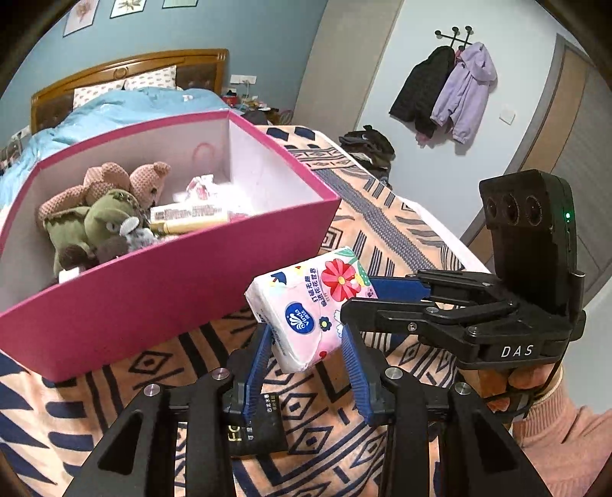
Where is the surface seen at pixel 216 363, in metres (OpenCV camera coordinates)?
(-0.073, 0.074, 0.169)

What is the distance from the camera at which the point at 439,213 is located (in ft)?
4.40

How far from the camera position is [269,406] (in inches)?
5.66

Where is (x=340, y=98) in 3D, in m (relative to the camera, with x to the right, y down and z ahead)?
(0.278, -1.438, 1.586)

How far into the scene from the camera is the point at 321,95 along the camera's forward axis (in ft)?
5.66

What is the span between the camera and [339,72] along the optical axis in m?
1.47

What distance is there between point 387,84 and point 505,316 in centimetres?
183.5

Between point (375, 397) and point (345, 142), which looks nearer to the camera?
point (375, 397)

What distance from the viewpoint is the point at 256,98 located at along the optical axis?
1.69 meters

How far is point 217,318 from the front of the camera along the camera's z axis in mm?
192

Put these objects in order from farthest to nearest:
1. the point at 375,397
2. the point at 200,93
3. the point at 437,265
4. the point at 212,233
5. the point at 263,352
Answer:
the point at 200,93 → the point at 437,265 → the point at 212,233 → the point at 263,352 → the point at 375,397

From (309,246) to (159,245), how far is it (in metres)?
0.12

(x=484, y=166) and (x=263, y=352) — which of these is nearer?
(x=263, y=352)

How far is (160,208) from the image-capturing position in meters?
0.17

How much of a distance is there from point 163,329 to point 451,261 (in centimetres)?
41.4

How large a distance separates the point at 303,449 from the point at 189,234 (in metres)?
0.17

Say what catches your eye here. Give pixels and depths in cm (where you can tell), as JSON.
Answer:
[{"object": "pink floral tissue pack", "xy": [306, 298], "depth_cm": 12.0}, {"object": "light blue quilt", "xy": [126, 107]}, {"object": "small dark card", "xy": [260, 424], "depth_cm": 13.3}, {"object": "pink box", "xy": [153, 290], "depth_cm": 11.8}]

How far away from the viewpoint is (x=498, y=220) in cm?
12.7
